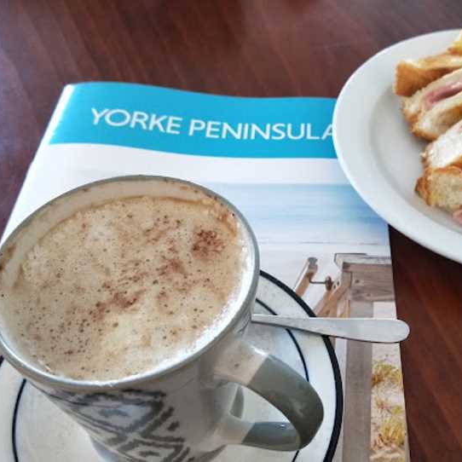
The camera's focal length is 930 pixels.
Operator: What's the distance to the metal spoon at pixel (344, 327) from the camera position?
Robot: 423 mm
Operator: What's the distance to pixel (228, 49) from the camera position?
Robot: 602 mm
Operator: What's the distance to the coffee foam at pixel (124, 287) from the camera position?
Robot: 380 mm
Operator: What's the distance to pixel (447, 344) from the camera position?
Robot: 441 mm
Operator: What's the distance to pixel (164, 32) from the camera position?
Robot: 614 mm
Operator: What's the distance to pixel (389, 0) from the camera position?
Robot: 652 mm
